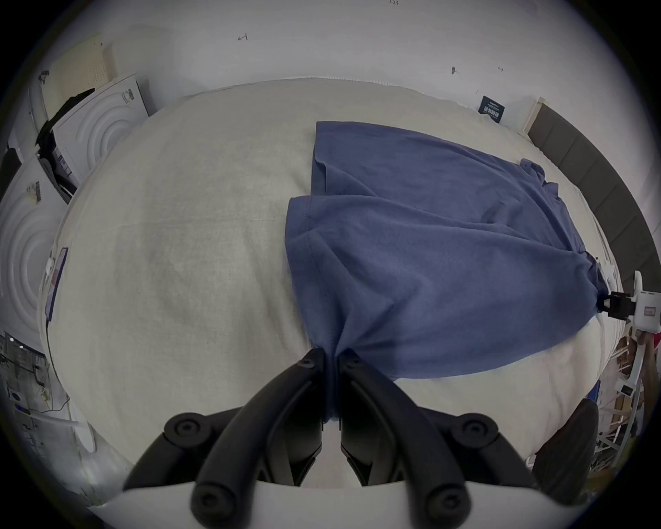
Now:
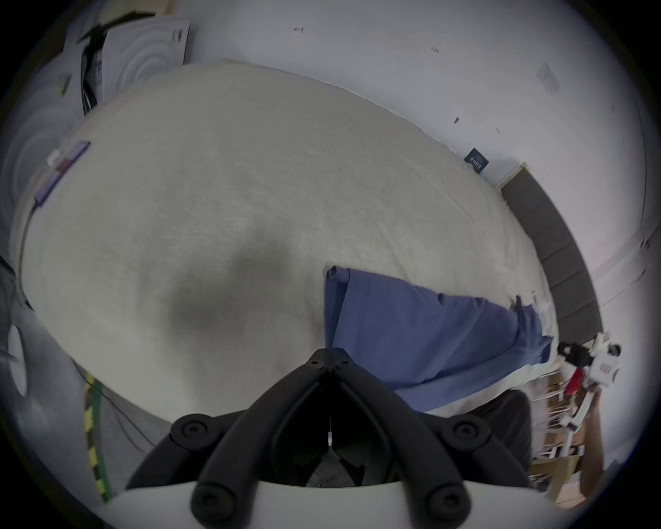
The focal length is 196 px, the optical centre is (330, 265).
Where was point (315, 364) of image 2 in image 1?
on the gripper
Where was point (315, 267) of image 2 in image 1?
hidden
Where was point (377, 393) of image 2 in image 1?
on the gripper
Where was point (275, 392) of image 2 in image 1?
on the gripper
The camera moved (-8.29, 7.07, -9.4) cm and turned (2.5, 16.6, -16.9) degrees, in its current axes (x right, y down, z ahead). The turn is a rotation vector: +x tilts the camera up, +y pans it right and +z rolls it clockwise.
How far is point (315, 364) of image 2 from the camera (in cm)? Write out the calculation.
Same point in image 1: it moves with the camera, so can't triangulate
Estimated depth ≈ 8.7 cm
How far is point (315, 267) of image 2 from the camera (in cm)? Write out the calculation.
Same point in image 1: hidden, so can't triangulate
Estimated depth ≈ 18.0 cm
